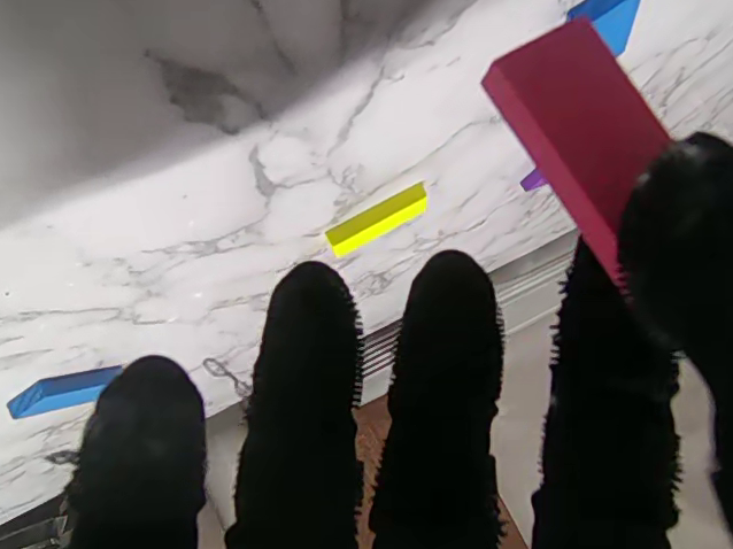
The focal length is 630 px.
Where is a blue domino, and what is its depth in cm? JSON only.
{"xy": [66, 391], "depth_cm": 24.2}
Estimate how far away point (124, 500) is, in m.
0.092
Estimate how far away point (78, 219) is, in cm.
14.2
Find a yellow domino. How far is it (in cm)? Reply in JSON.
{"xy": [402, 207], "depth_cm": 25.3}
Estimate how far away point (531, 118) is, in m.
0.093
